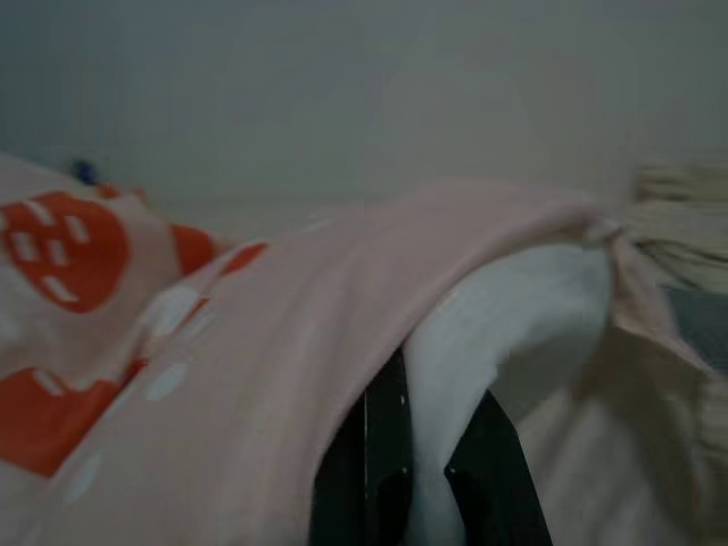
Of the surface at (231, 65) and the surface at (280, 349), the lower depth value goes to the surface at (280, 349).
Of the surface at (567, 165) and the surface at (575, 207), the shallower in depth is the surface at (575, 207).
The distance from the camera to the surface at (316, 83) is 34.7 inches.
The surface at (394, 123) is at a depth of 35.6 inches.
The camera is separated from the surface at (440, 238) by 4.0 inches.
